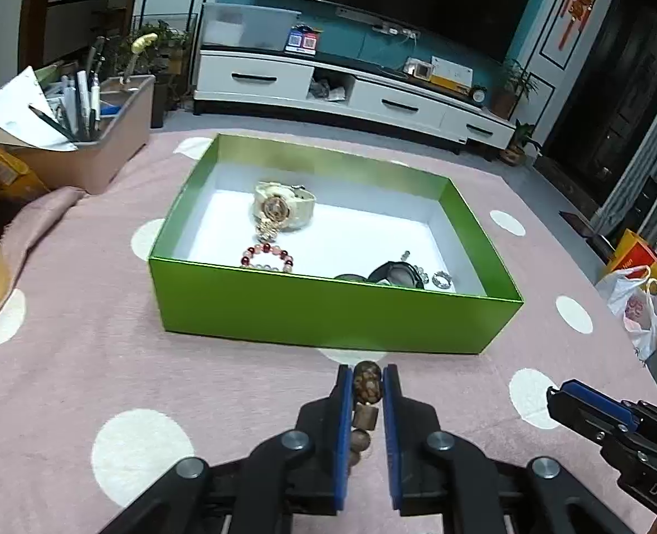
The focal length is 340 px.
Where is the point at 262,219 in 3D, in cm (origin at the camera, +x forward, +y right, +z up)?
(34.5, -6.8, 4.9)

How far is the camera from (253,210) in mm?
369

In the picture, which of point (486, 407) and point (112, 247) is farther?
point (112, 247)

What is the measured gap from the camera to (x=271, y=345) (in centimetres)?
25.3

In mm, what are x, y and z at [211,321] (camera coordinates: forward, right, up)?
(232, -84, -37)

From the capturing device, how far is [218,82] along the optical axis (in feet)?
5.044

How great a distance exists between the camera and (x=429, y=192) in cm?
40.0

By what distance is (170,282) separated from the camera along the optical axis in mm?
205

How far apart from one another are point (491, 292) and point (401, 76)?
190.7 centimetres

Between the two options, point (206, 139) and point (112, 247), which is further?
point (206, 139)

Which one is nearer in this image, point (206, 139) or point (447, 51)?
point (206, 139)

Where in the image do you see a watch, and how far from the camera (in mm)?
(285,204), 335 mm

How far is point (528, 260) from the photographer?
0.447 m

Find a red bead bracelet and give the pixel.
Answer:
(266, 260)

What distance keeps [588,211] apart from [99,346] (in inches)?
113.55

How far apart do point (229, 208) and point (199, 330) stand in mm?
165

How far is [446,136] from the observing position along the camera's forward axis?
200.1cm

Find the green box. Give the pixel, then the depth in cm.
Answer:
(332, 313), 23.2 cm

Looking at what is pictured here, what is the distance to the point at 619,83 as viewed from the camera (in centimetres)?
180.7

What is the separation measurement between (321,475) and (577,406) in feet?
0.528
